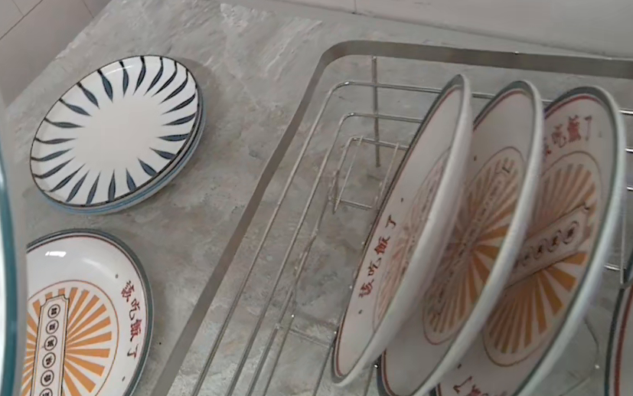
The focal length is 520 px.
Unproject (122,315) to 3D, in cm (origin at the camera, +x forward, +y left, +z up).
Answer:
(42.2, 16.7, -9.4)

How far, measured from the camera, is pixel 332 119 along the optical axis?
1.691 ft

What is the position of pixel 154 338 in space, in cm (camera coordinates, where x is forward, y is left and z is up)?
(41.3, 13.4, -10.8)

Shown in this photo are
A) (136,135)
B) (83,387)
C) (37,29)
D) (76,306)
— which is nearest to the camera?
(83,387)

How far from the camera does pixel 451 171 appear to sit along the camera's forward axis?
247 millimetres

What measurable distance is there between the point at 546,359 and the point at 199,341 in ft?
0.853

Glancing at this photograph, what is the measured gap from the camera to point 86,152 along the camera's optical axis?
52.2cm

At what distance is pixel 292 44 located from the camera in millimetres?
587

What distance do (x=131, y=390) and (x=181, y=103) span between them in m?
0.276

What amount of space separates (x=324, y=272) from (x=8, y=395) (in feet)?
1.069

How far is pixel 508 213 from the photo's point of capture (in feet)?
0.774

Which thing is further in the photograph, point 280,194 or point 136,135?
point 136,135

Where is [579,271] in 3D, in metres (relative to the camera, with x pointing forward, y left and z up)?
(0.231, -0.097, -0.025)

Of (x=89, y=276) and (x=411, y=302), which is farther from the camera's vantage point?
(x=89, y=276)

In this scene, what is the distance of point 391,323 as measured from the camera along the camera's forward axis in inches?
9.96

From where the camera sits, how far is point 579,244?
23.9 cm

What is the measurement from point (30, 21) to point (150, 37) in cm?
20.2

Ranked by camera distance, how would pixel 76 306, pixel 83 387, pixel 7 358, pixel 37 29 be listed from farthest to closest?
pixel 37 29 → pixel 76 306 → pixel 83 387 → pixel 7 358

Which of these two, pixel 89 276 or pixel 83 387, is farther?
pixel 89 276

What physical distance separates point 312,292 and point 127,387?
15.6cm

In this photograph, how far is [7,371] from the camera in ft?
0.360

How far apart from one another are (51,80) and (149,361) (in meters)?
0.419

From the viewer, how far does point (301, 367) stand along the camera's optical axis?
39.0 cm
